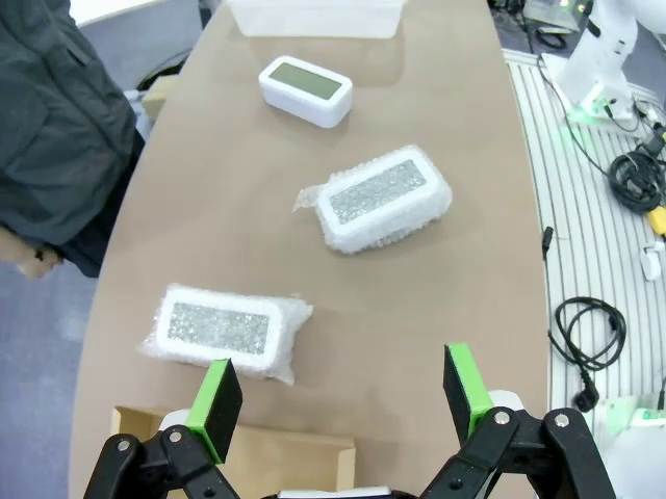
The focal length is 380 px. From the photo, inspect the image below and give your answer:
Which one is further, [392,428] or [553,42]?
[553,42]

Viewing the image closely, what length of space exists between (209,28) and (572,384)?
0.944 meters

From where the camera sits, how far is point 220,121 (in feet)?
1.803

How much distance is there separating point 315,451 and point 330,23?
655mm

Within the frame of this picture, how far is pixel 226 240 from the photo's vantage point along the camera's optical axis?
47.3 cm

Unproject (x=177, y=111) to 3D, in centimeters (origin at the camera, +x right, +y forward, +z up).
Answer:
(-26.5, 56.4, 24.1)

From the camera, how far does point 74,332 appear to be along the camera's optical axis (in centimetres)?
137.1

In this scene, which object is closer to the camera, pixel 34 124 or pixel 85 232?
pixel 34 124

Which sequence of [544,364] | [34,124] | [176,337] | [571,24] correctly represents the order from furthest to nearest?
[571,24], [34,124], [544,364], [176,337]

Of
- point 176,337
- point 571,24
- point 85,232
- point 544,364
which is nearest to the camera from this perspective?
point 176,337

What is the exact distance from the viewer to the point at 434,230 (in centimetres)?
46.8

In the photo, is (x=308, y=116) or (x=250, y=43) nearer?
(x=308, y=116)

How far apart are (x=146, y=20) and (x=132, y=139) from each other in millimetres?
2363

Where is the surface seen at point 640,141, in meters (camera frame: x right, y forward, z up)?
(0.752, 0.685, 0.281)

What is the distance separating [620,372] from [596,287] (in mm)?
162

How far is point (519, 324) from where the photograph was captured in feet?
1.370

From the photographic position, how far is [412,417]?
0.385 m

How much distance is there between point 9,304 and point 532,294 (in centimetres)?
219.4

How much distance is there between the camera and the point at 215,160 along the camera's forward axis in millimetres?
521

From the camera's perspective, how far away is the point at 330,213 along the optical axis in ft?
1.391

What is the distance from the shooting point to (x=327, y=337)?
423mm

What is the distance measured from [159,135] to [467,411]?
1.970 ft

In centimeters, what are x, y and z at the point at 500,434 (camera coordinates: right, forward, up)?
(4.3, 8.5, -4.7)
